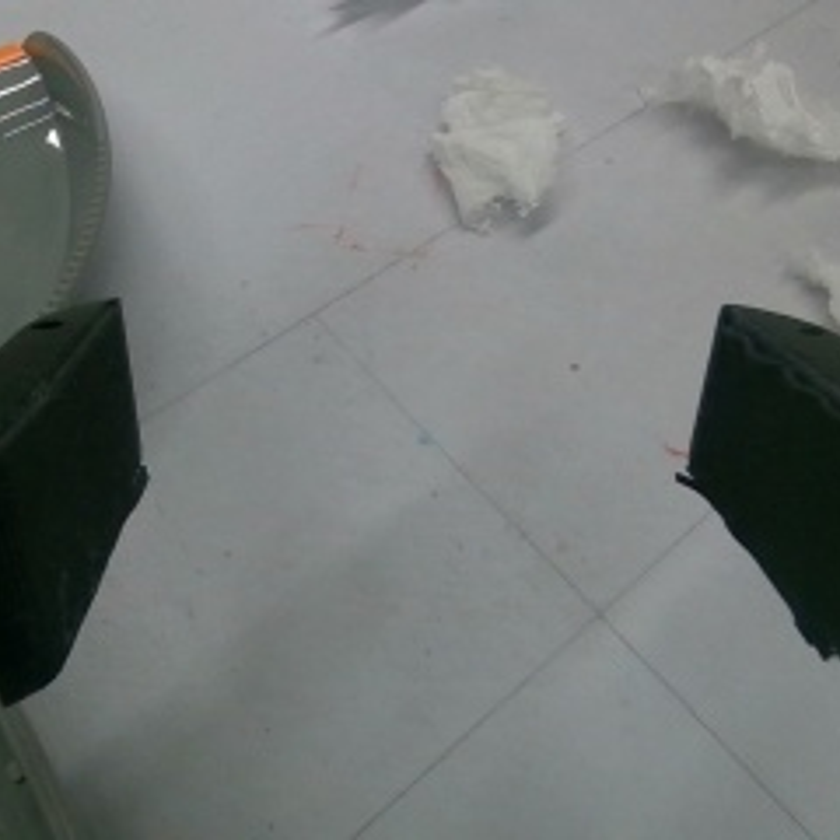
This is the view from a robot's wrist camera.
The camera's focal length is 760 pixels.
What's the actual width across the paper scraps? Answer in m. A rough figure will do. Format: JSON
Answer: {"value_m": 0.03}
Looking at this photo, what's the depth of the paper scraps? Answer in m. A rough figure will do. Format: JSON
Answer: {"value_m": 0.20}
